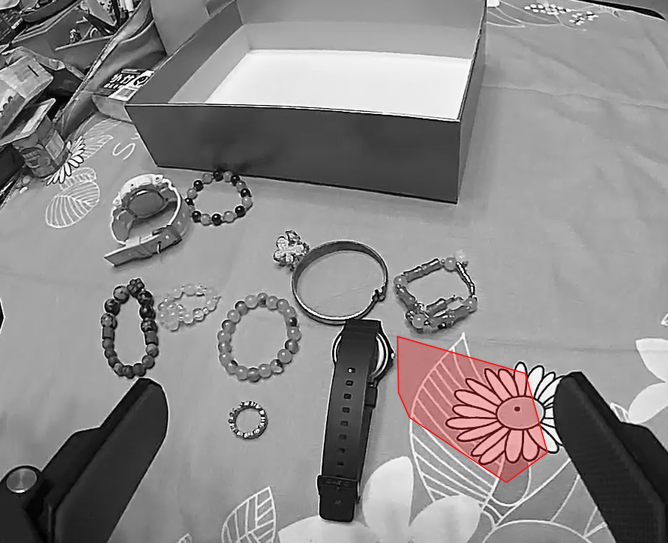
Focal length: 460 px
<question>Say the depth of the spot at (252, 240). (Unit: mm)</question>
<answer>Estimated at 329 mm.</answer>
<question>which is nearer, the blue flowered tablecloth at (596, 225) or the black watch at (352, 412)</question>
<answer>Should be the black watch.</answer>
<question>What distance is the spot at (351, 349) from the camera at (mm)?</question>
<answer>Close to 239 mm.</answer>
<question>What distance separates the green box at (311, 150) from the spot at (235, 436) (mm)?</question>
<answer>About 198 mm, straight-line.</answer>
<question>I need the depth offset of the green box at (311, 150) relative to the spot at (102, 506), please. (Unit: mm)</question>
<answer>Close to 242 mm.</answer>
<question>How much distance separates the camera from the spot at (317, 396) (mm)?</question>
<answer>The camera is 257 mm from the spot at (317, 396).</answer>
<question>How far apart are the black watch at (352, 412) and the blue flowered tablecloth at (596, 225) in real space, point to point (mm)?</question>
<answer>Close to 213 mm.</answer>
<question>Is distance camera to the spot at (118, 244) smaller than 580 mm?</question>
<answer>yes</answer>
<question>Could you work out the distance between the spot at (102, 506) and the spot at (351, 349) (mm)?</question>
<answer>172 mm</answer>
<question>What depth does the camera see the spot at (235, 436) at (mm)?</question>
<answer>249 mm from the camera.</answer>
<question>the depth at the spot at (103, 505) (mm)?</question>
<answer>It's roughly 78 mm from the lens.</answer>
